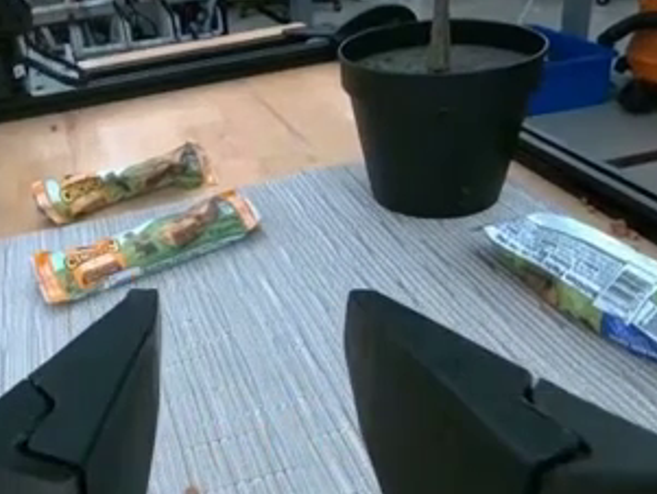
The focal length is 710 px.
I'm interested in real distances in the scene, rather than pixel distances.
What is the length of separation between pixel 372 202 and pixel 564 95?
227.8cm

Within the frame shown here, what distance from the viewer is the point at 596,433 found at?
71 millimetres

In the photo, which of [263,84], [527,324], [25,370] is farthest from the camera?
[263,84]

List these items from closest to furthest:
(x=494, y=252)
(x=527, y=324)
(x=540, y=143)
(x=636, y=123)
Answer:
1. (x=527, y=324)
2. (x=494, y=252)
3. (x=540, y=143)
4. (x=636, y=123)

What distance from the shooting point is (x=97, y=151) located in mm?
569

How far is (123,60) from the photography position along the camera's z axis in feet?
2.44

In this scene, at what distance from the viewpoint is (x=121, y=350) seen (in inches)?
3.15

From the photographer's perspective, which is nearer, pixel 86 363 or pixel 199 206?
pixel 86 363

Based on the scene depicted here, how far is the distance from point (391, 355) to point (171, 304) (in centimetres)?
30.7

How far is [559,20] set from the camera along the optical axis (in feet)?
10.45

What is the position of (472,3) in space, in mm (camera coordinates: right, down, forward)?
(674, -1173, 3507)

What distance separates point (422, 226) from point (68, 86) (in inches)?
16.27

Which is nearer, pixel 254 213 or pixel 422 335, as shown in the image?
pixel 422 335

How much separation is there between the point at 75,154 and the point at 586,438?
56.3cm

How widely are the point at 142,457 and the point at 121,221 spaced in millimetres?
399

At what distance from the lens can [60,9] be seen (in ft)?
6.43

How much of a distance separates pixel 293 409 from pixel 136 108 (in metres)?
0.44

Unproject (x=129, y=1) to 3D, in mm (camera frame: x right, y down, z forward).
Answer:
(-619, -772, 2101)

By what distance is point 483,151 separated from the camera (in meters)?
0.43

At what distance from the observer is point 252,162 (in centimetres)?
54.0

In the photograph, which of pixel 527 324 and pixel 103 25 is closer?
pixel 527 324

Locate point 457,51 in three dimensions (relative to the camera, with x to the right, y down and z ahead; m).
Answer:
(0.081, -0.127, 0.473)

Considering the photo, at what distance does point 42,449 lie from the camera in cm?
5.7
